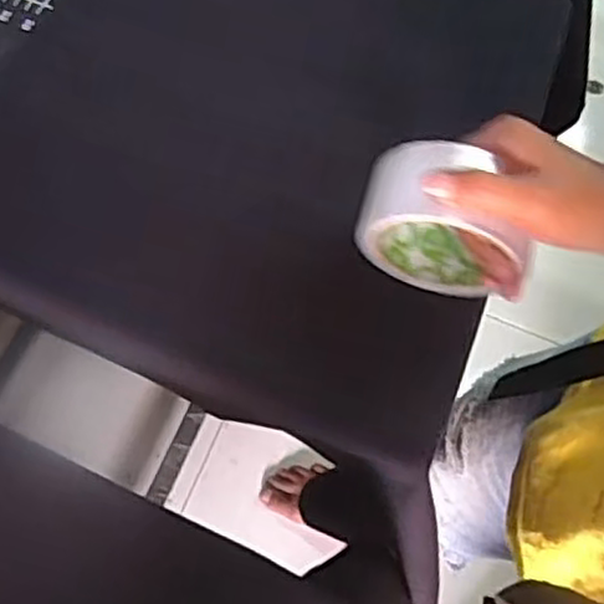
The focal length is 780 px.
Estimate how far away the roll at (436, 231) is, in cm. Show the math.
Edge pixels: (354, 243), (530, 244)
Real size ≈ 10.3 cm
Apparent size = √((530 − 354)² + (244 − 243)²) = 176 px
Depth = focal length × real size / apparent size = 780 × 10.3 / 176 = 45.6 cm
